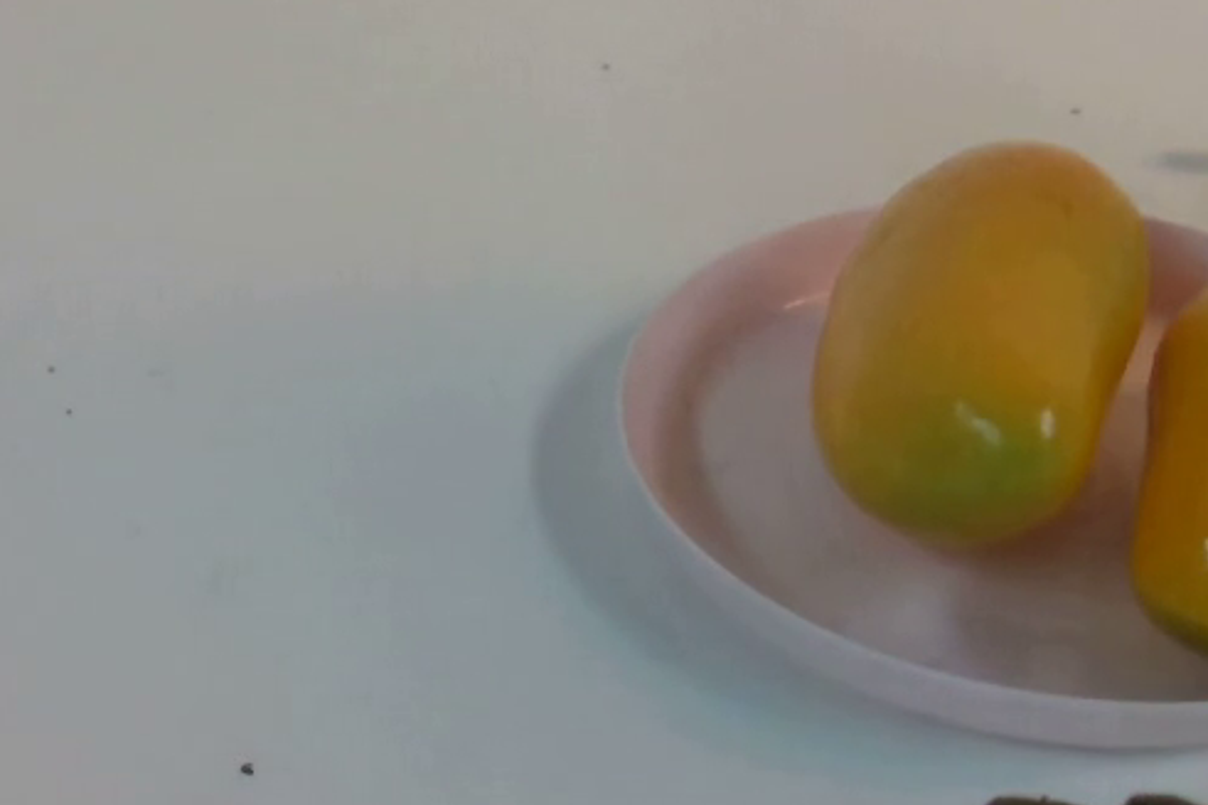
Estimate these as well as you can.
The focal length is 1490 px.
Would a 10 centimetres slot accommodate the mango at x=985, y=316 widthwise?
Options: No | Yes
Yes

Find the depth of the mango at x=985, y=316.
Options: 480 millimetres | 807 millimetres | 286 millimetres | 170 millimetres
286 millimetres

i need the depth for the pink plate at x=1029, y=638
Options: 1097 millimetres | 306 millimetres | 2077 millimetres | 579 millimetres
306 millimetres

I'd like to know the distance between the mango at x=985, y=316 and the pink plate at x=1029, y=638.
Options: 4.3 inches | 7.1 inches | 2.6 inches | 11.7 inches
2.6 inches

